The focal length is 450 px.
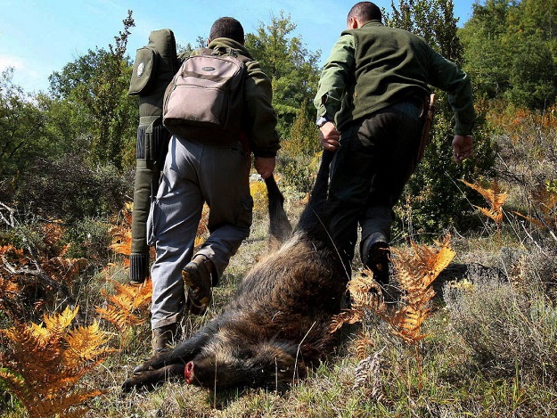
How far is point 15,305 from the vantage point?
11.0ft

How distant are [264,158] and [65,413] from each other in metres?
2.02

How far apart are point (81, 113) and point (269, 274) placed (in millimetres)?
19381

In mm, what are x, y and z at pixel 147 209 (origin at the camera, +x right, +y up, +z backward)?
(-960, 0, -3370)

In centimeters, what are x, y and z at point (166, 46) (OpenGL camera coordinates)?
(-81, 117, -331)

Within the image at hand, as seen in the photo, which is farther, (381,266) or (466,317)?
(381,266)

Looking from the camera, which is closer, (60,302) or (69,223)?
(60,302)

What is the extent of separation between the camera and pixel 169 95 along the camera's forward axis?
3.02 metres

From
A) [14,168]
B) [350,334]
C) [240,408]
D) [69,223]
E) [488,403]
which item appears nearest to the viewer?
[488,403]

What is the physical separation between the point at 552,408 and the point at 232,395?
1.47 metres

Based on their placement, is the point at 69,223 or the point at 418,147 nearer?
the point at 418,147

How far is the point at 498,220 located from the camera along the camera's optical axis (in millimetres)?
3384

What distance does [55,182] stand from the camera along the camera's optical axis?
6.52 metres

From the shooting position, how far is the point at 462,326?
2.25m

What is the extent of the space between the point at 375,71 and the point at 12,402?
301 cm

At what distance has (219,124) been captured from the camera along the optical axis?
289cm

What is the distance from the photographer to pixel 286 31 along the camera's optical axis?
34781mm

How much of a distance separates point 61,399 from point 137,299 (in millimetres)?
1246

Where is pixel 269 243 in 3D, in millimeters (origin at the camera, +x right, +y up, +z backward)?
(-62, -250, -3264)

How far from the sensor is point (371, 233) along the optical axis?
3.11 meters

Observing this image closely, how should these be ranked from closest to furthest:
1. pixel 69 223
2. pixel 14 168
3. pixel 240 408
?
pixel 240 408
pixel 69 223
pixel 14 168

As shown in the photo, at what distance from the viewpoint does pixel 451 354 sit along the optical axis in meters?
2.16

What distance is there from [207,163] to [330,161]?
911 mm
